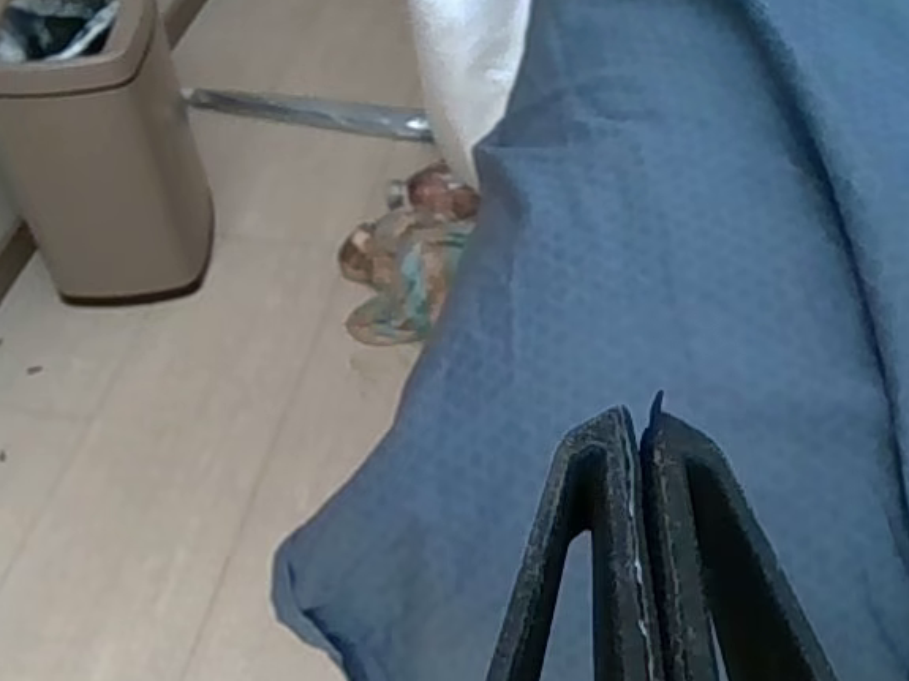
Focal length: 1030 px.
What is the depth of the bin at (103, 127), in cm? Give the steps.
Actual span ≈ 20.4 cm
Edges: (0, 158), (183, 103)
Span in pixels = √((183 − 0)² + (158 − 103)²) = 191 px
Distance = focal length × actual span ÷ span in pixels = 1030 × 20.4 ÷ 191 = 110.0 cm
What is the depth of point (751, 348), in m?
0.335
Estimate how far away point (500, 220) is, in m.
0.407
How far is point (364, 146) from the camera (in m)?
1.492
